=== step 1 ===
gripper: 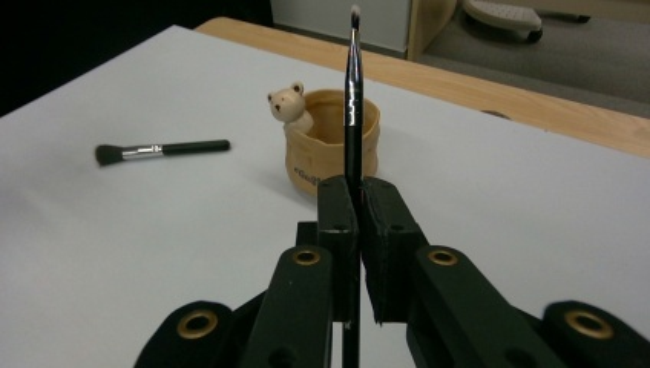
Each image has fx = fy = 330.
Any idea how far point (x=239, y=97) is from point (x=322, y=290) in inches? The distance separating point (x=239, y=97) and point (x=322, y=290) is roughly 16.0 inches.
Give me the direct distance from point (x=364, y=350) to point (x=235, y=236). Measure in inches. The distance of point (x=364, y=350) from point (x=235, y=236) is about 5.5 inches.
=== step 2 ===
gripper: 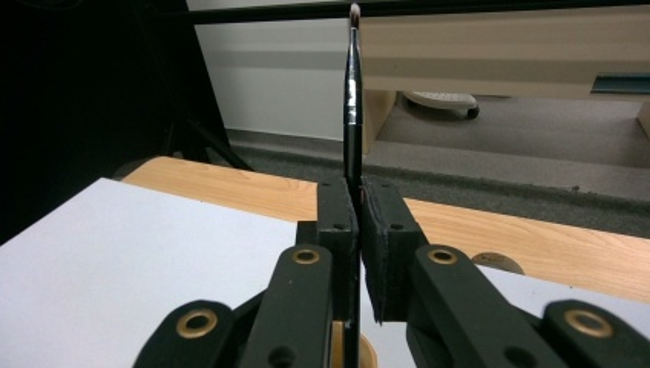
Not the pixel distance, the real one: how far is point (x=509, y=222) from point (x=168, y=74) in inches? The straight-line distance between point (x=509, y=222) and point (x=168, y=74) is 52.5 inches.
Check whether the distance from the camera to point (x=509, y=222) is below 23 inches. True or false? true
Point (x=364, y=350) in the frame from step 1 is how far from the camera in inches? The distance between the lens and point (x=364, y=350) in the frame from step 1 is 8.8 inches.
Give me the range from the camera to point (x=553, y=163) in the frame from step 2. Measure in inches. The range from the camera to point (x=553, y=163) in the frame from step 2 is 55.4 inches.
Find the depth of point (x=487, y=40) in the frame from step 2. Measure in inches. The estimated depth of point (x=487, y=40) in the frame from step 2 from the camera is 44.8 inches.
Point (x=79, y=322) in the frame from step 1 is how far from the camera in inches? Point (x=79, y=322) in the frame from step 1 has a depth from the camera of 9.9 inches.
